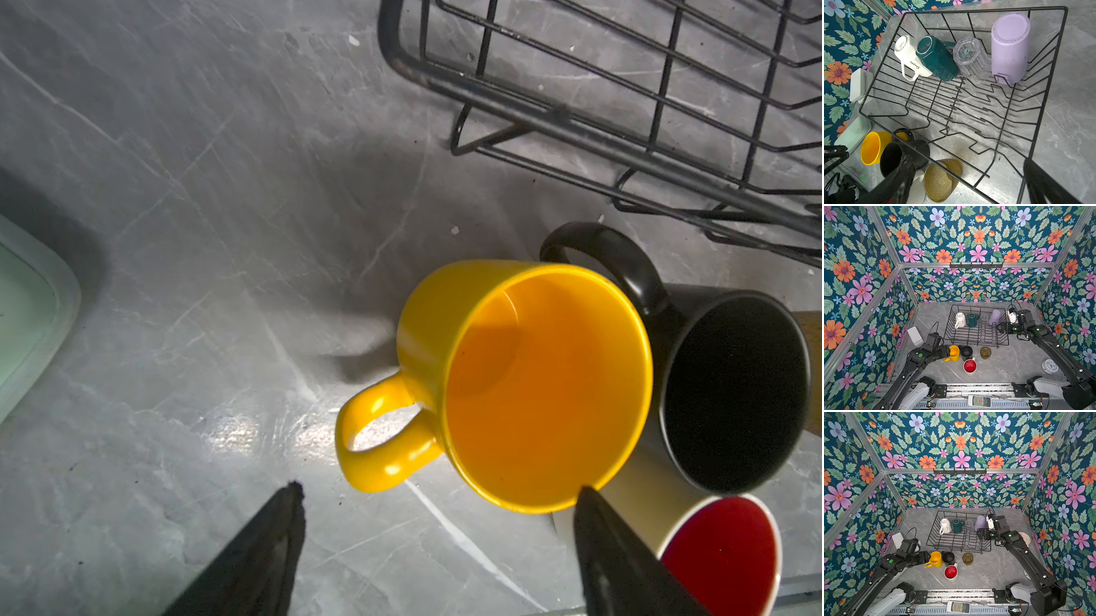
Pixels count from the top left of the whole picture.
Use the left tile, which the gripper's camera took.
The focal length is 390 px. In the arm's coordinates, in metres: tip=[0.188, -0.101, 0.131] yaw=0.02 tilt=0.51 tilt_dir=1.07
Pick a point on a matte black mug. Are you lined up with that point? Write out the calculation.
Matte black mug: pixel (731, 388)
Where the gripper would land: (404, 445)
Offset right in the picture ≈ 0.168 m
Offset up in the picture ≈ 0.001 m
Picture right, in the arm's axes = (cos(yaw), sin(yaw)) = (cos(0.02), sin(0.02)) = (1.000, 0.020)
Picture up, in the arm's axes = (-sin(yaw), cos(yaw)) = (-0.020, 1.000)
Move = offset right × picture right + offset up × picture up = 0.168 × (1.000, 0.020) + 0.001 × (-0.020, 1.000) = (0.168, 0.004) m
Target = tip + move = (0.188, -0.101) + (0.168, 0.004) = (0.356, -0.097) m
Length of the move = √(0.168² + 0.004²) = 0.168 m
Lined up (within 0.02 m)? 0.168 ≥ 0.02, so no
